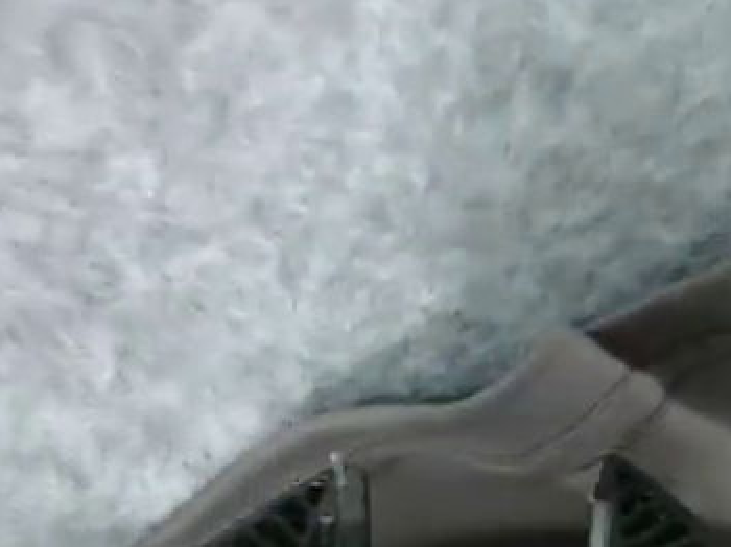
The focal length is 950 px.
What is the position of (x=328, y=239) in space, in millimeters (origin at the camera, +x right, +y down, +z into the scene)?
(-5, -5, 141)

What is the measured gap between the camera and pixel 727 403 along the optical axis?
5.61 inches

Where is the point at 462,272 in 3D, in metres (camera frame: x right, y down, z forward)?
(0.015, 0.000, 0.143)

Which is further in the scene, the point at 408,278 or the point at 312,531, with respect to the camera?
the point at 408,278

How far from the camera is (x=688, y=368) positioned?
0.464 ft

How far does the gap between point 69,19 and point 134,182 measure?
2.3 cm

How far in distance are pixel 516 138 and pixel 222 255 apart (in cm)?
4.7

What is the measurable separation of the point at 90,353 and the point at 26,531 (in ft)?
0.146

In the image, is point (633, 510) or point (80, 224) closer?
point (633, 510)

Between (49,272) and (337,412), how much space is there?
0.050 meters

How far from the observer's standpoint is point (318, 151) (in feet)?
0.441

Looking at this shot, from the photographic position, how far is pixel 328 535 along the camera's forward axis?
118mm

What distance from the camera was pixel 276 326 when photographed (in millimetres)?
149

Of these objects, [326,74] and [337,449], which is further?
[337,449]

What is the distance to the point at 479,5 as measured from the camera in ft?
0.405

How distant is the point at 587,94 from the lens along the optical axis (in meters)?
0.129

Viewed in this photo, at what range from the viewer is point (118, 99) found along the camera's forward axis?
132 mm

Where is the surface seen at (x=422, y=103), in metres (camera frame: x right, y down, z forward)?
(0.008, -0.023, 0.130)

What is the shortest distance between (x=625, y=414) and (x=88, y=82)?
0.296ft

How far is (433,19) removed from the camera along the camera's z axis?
125 millimetres
